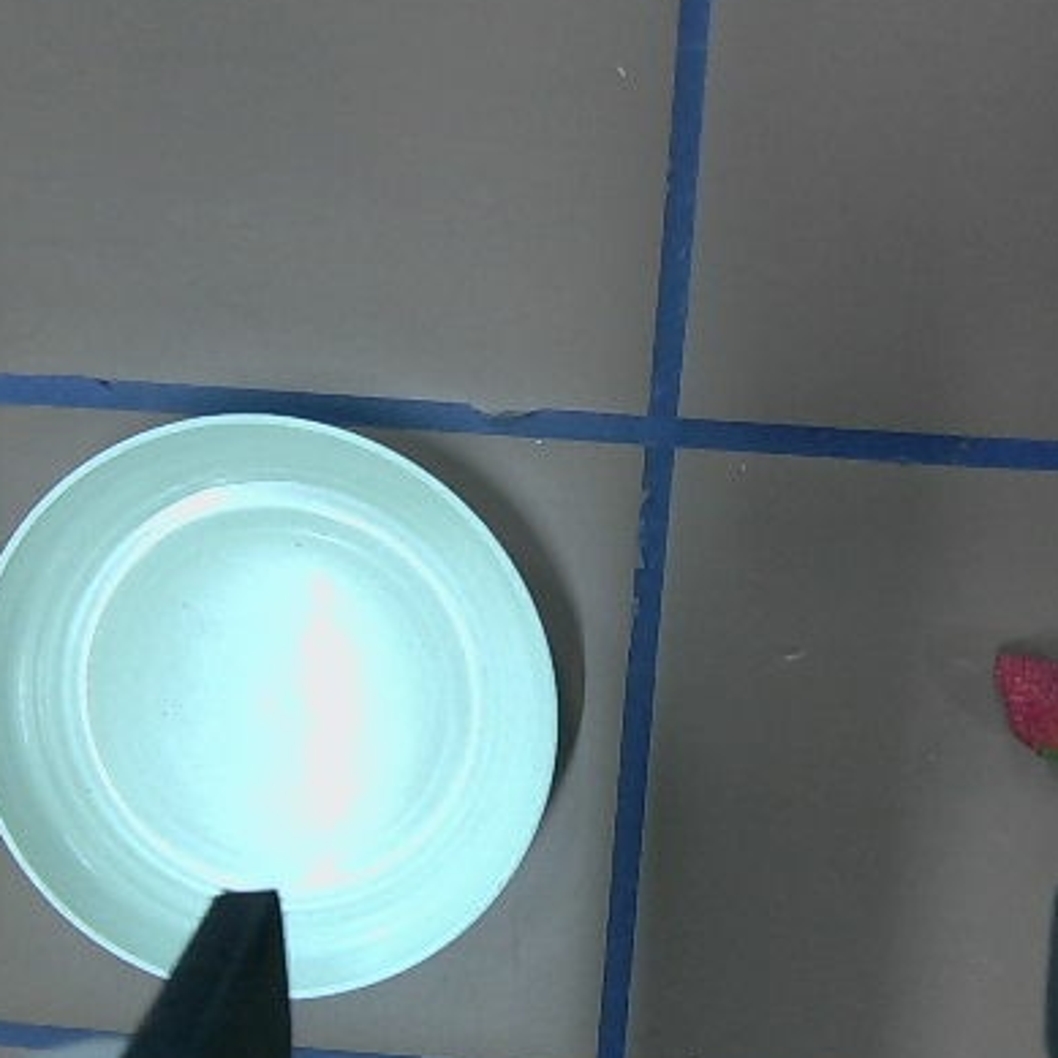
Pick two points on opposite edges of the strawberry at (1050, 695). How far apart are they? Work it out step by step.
Real span ≈ 3.0 cm
Opposite edges: (1039, 752), (1057, 661)
Span in the image = √((1057 - 1039)² + (752 - 661)²) = 93 px
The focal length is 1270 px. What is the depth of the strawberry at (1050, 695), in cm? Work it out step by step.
Distance from the camera = focal length × real span / span in the image = 1270 × 3.0 / 93 = 41.0 cm
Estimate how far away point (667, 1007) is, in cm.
45.6
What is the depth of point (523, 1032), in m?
0.460
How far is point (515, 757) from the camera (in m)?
0.425
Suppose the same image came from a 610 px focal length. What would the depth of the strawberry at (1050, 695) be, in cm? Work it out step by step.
Distance from the camera = focal length × real span / span in the image = 610 × 3.0 / 93 = 19.7 cm
